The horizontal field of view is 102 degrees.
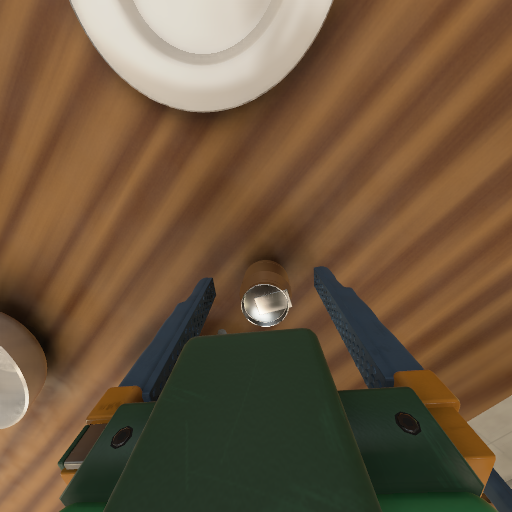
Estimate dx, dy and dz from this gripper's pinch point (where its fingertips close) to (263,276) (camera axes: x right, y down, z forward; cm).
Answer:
(-0.1, -0.6, -2.2)

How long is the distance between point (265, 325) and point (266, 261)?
52 mm

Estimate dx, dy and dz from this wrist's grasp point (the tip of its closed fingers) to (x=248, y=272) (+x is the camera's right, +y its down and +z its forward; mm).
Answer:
(-12, -8, -4)

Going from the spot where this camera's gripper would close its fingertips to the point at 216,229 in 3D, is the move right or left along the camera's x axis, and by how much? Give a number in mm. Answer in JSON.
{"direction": "left", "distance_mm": 42}

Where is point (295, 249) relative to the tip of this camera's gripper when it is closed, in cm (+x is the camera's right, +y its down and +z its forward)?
(3.0, -2.7, 1.8)

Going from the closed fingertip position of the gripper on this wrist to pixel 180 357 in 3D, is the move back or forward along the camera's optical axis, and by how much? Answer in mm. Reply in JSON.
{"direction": "back", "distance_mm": 124}

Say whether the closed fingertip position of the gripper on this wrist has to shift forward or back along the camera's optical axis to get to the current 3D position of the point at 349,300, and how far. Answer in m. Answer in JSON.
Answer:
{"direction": "back", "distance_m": 0.056}

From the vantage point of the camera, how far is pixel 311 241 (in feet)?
0.597

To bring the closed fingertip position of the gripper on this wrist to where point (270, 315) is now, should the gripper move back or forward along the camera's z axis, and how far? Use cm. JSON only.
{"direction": "back", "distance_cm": 2.1}

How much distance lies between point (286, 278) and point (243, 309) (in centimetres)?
4.0

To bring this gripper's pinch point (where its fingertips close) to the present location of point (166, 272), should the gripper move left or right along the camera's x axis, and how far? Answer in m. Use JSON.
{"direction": "left", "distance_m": 0.093}

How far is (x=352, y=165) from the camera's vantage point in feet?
0.534

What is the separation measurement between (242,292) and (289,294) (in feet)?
0.112

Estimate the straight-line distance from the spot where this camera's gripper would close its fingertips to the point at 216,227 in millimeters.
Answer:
64

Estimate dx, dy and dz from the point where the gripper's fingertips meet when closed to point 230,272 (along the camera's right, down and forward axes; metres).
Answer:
(-0.030, -0.005, 0.028)

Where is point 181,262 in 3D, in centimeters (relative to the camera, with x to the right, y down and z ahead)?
(-7.1, 0.6, 19.5)

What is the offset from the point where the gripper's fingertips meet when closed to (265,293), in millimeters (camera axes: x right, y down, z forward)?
(0, 5, -25)

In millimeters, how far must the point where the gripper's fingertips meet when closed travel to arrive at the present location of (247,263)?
31

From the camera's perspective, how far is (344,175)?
16.5 centimetres

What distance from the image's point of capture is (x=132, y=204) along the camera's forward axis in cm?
18.3
